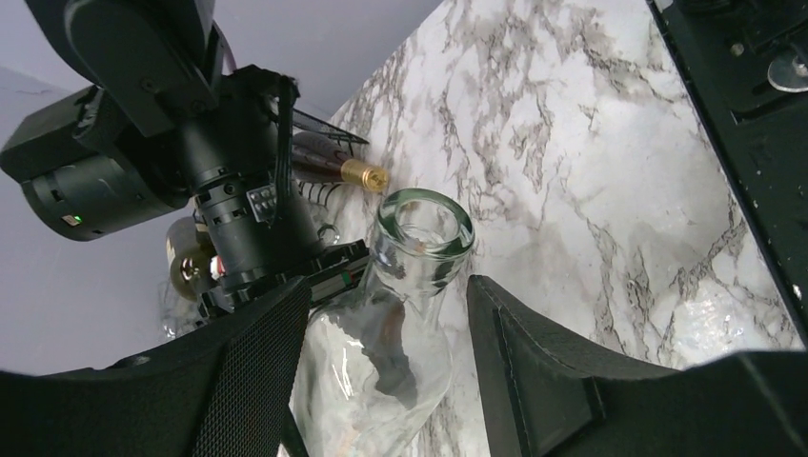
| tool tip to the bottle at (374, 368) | 3.2 cm |
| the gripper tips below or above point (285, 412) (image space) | above |
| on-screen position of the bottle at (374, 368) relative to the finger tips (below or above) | below |
